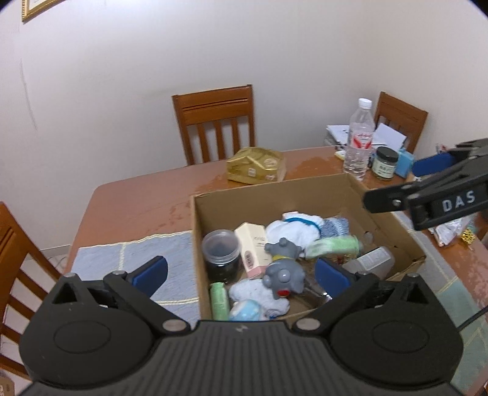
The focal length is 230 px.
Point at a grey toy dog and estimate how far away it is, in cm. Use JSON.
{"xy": [283, 277], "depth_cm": 26.3}
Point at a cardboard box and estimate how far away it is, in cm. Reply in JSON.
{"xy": [334, 194], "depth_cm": 39.3}
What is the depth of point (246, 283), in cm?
29.2
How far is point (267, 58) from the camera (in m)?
0.910
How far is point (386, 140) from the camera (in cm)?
102.9
